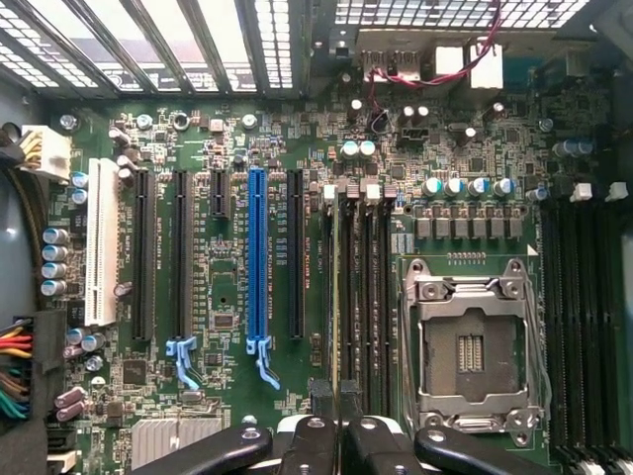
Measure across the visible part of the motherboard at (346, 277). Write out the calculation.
Real size: about 27.5 cm
Endpoints: (47, 285), (553, 273)
Apparent size = sqrt((553 - 47)^2 + (285 - 273)^2) = 506 px
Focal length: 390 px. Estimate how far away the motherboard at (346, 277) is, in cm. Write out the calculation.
Depth = focal length * real size / apparent size = 390 * 27.5 / 506 = 21.2 cm
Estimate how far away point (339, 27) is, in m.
0.187
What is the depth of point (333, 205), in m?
0.203
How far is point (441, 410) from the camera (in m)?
0.208
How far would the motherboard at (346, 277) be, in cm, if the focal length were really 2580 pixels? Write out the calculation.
Depth = focal length * real size / apparent size = 2580 * 27.5 / 506 = 140.2 cm
